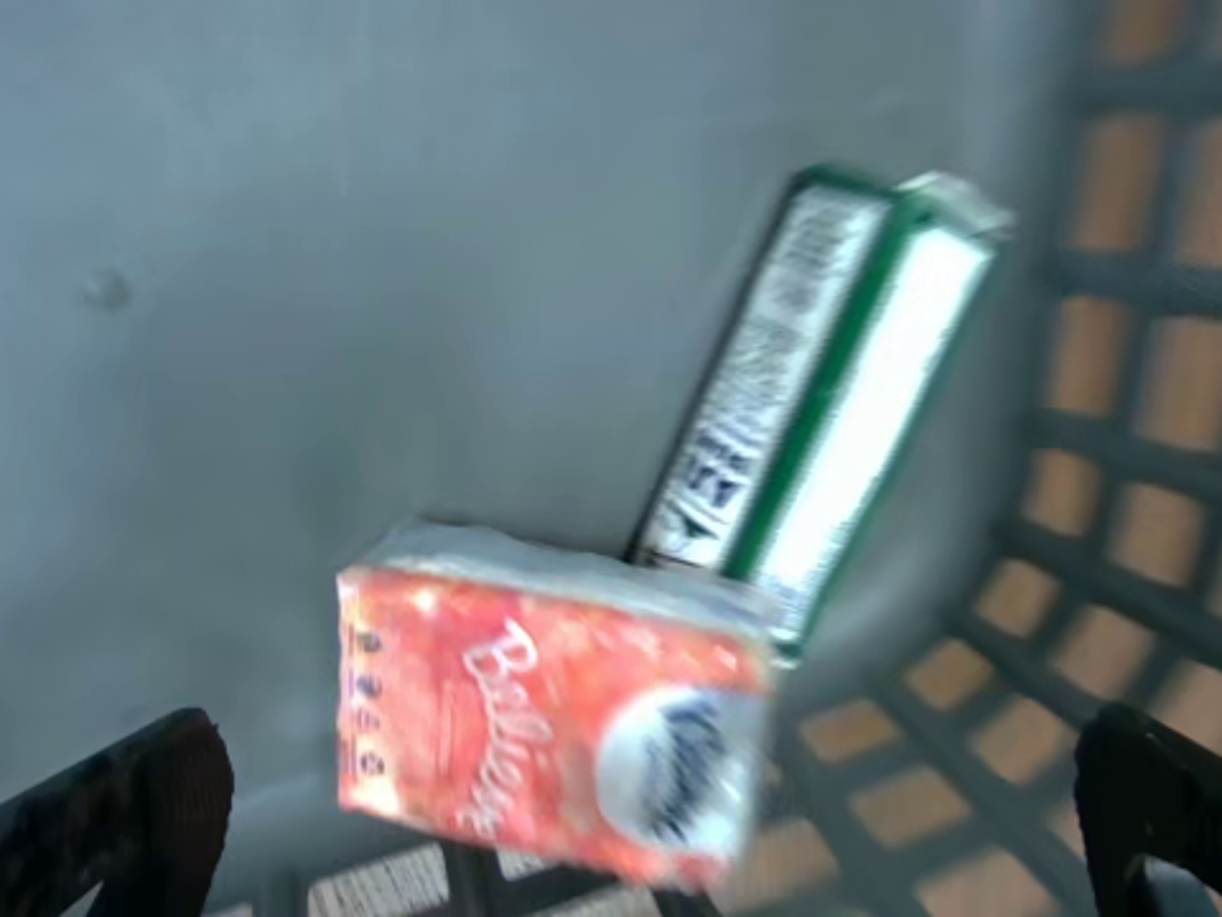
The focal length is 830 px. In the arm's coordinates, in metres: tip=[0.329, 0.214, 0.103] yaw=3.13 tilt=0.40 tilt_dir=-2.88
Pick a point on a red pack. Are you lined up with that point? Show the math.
Red pack: pixel (561, 673)
Where the gripper would land: (562, 606)
Gap right in the picture ≈ -0.001 m
Gap up in the picture ≈ -0.011 m
Picture right, in the arm's axes = (cos(yaw), sin(yaw)) = (cos(3.13), sin(3.13)) = (-1.000, 0.012)
Picture up, in the arm's axes = (-sin(yaw), cos(yaw)) = (-0.012, -1.000)
Move = gap right × picture right + gap up × picture up = -0.001 × (-1.000, 0.012) + (-0.011) × (-0.012, -1.000) = (0.001, 0.011) m
Goal = tip + move = (0.329, 0.214) + (0.001, 0.011) = (0.330, 0.225) m
Distance to move = √(0.001² + 0.011²) = 0.011 m
Lined up (within 0.02 m)? 0.011 < 0.02, so yes
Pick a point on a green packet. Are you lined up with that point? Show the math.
Green packet: pixel (871, 268)
Where the gripper would land: (562, 606)
Gap right in the picture ≈ 0.063 m
Gap up in the picture ≈ 0.046 m
Picture right, in the arm's axes = (cos(yaw), sin(yaw)) = (cos(3.13), sin(3.13)) = (-1.000, 0.012)
Picture up, in the arm's axes = (-sin(yaw), cos(yaw)) = (-0.012, -1.000)
Move = gap right × picture right + gap up × picture up = 0.063 × (-1.000, 0.012) + 0.046 × (-0.012, -1.000) = (-0.064, -0.045) m
Goal = tip + move = (0.329, 0.214) + (-0.064, -0.045) = (0.265, 0.169) m
Distance to move = √((-0.064)² + (-0.045)²) = 0.078 m
Lined up (within 0.02 m)? 0.078 ≥ 0.02, so no
